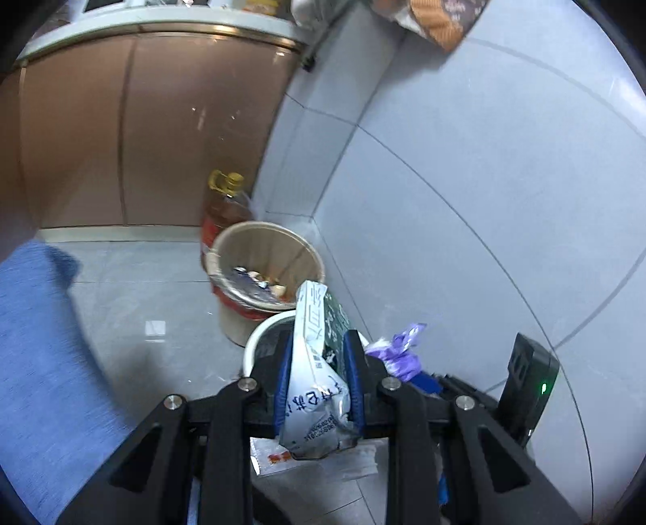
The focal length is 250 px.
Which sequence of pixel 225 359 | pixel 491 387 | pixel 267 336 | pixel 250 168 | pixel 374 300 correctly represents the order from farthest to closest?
pixel 250 168 → pixel 225 359 → pixel 374 300 → pixel 267 336 → pixel 491 387

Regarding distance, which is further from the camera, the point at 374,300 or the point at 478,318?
the point at 374,300

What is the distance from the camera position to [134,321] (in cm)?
57.0

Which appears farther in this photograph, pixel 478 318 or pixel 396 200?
pixel 396 200

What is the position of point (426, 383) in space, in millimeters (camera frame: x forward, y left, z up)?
(210, -105, -110)

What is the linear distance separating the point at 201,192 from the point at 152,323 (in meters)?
0.432

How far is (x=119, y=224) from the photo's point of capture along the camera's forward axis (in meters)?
0.644

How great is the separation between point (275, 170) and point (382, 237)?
1.081ft

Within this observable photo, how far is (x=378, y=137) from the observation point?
457 mm

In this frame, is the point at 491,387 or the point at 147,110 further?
the point at 147,110

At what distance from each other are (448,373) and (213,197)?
717 mm

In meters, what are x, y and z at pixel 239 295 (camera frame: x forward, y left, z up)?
(0.464, 0.156, -0.046)

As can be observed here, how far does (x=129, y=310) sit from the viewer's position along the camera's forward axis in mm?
580

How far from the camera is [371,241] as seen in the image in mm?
496

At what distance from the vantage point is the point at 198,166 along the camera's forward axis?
2.043 ft

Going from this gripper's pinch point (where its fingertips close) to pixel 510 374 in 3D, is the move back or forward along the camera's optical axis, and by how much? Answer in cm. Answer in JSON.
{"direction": "forward", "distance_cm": 3.0}

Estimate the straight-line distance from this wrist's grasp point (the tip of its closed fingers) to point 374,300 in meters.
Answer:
0.376

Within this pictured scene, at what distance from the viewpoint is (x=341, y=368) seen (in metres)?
0.104

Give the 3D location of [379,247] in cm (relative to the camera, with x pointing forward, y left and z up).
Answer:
(47.5, -11.6, 4.6)

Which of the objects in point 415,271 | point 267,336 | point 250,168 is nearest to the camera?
point 415,271

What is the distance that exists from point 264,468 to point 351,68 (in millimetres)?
916

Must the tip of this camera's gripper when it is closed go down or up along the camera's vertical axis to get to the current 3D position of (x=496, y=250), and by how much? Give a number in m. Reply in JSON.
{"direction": "up", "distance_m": 0.061}

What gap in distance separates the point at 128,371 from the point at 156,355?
0.099 meters

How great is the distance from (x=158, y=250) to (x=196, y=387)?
1.682 feet

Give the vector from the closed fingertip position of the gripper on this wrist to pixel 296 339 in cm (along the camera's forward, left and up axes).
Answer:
(-2.5, 1.0, 0.5)

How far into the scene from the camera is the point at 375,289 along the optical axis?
1.597 ft

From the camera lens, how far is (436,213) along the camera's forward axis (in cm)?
35.2
